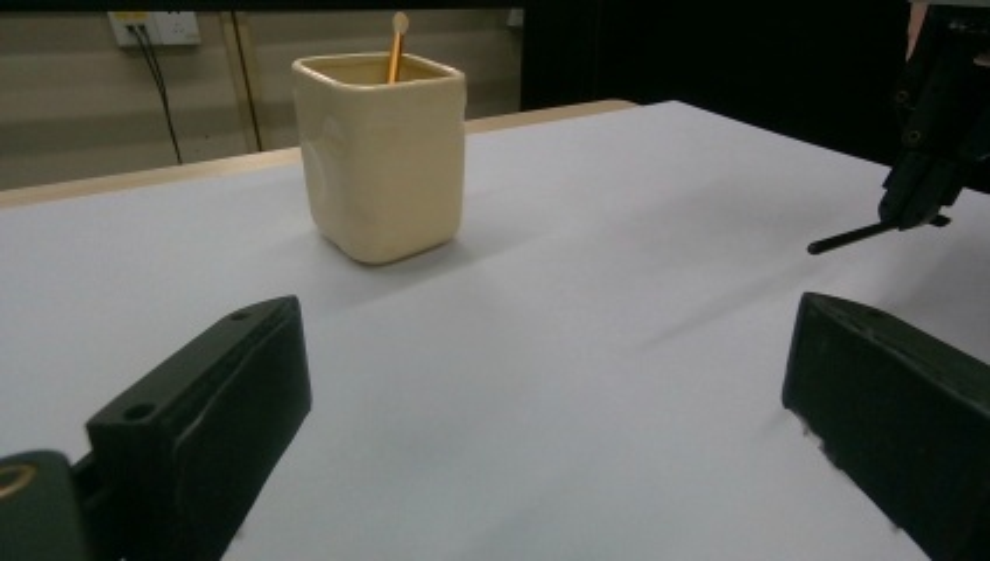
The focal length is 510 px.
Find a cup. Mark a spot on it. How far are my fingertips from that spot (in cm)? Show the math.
Where the fingertips would meet: pixel (539, 313), depth ~ 11.4 cm
Cup: pixel (379, 129), depth ~ 26.7 cm
Ahead = object depth - fingertip depth = 26.7 - 11.4 = 15.3 cm
Right of the fingertips ~ -7.1 cm
Down from the fingertips ~ -8.7 cm
Straight-line distance = sqrt(ahead**2 + right**2 + down**2) = sqrt(15.3**2 + (-7.1)**2 + (-8.7)**2) = 19.0 cm
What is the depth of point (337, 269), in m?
0.314
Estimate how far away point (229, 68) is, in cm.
129.7
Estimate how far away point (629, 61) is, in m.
1.406
